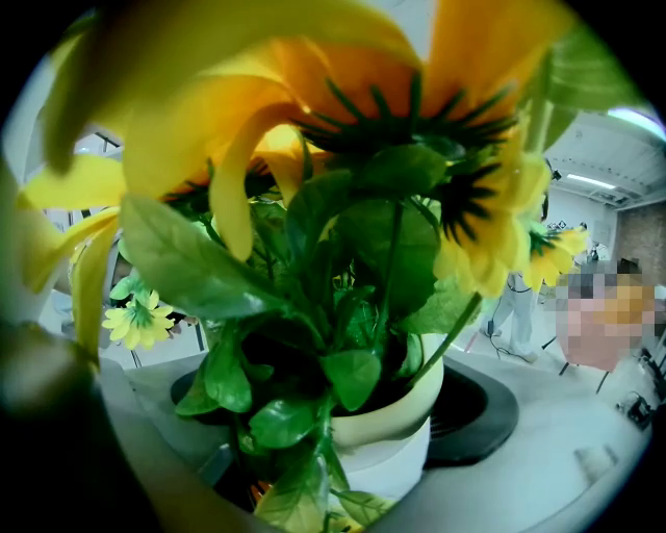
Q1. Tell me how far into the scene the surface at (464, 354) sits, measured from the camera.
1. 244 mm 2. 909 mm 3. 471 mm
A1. 2

